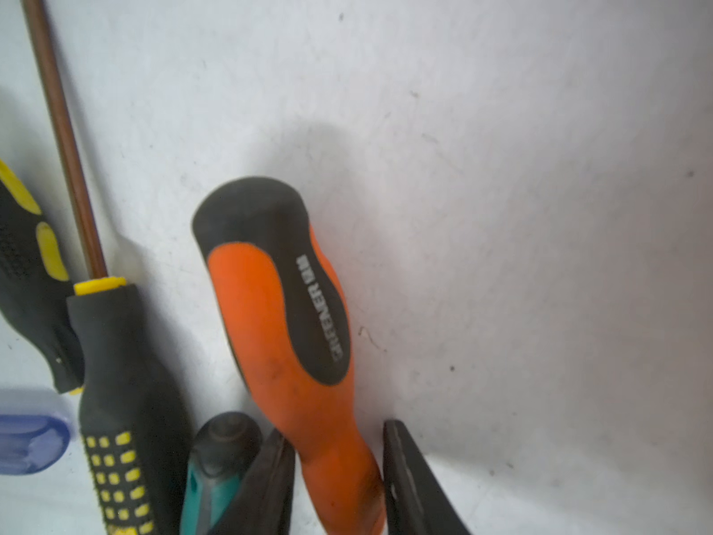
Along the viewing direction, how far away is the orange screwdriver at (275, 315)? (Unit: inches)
Somewhere near 2.5 inches.

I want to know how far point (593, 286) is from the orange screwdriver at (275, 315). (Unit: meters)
About 0.078 meters apart.

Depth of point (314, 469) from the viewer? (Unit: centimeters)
Its depth is about 7.5 centimeters.

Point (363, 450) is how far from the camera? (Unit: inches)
3.2 inches from the camera.

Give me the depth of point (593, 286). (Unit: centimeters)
7.8 centimeters or so.

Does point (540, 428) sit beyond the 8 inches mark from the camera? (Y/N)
N.

